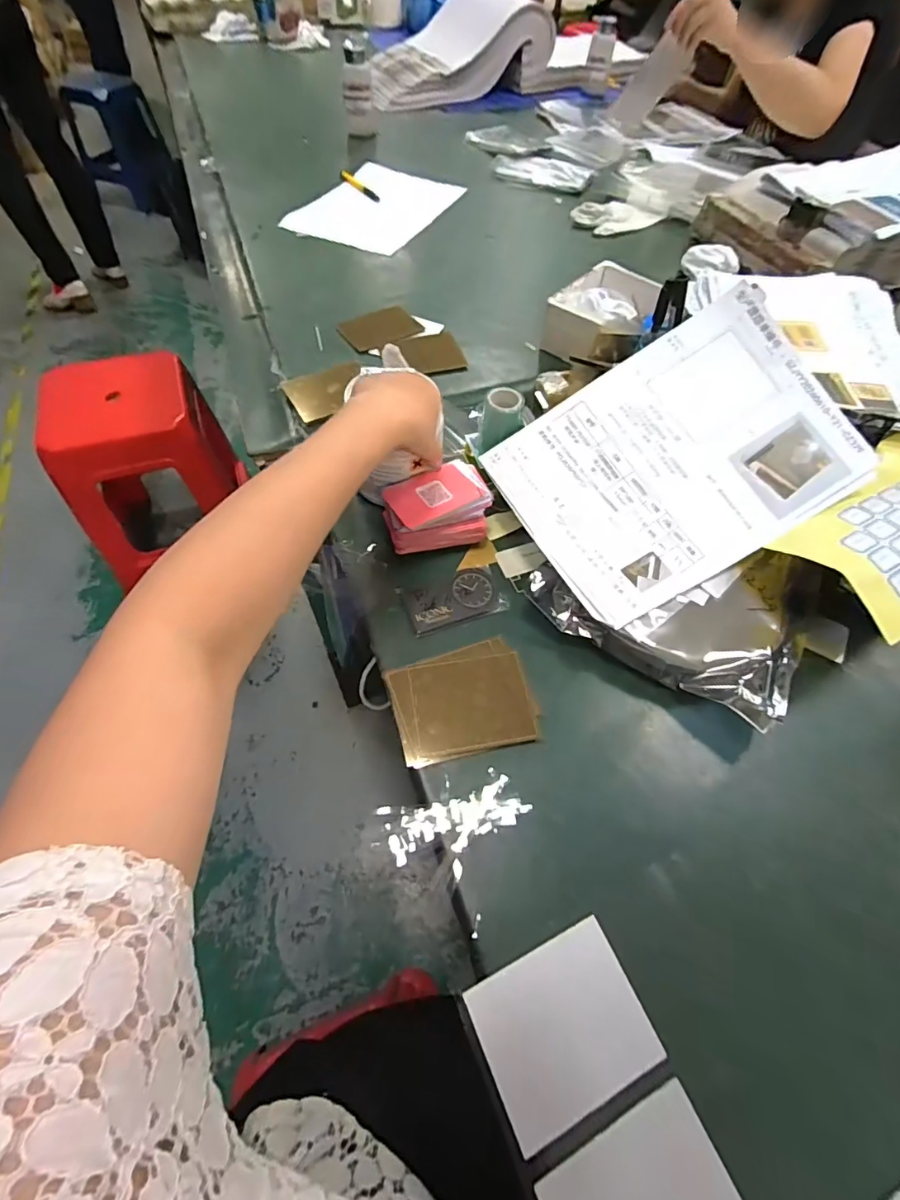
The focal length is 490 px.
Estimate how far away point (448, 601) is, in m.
0.458
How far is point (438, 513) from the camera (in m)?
0.459
